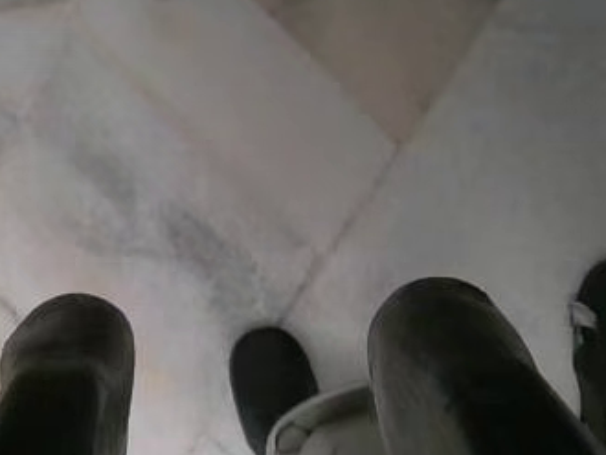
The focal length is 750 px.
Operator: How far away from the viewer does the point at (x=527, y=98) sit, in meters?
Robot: 0.633 meters
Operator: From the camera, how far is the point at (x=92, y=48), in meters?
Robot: 0.597 meters
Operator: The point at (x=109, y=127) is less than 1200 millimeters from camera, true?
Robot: yes
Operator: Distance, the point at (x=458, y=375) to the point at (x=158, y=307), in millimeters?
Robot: 532 millimeters
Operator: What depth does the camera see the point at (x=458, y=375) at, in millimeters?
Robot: 81 millimeters
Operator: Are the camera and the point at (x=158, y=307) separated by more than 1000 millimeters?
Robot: no
